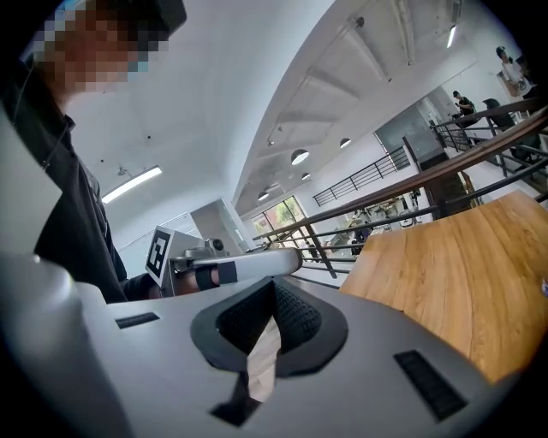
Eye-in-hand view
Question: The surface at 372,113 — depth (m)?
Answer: 3.791 m.

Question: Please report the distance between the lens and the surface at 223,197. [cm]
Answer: 324.2 cm.

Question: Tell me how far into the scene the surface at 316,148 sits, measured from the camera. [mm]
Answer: 5807 mm.

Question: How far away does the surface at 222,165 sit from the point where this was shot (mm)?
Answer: 2860 mm.

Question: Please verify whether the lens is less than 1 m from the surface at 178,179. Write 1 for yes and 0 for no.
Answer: 0

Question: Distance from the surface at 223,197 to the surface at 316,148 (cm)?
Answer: 512.4 cm.

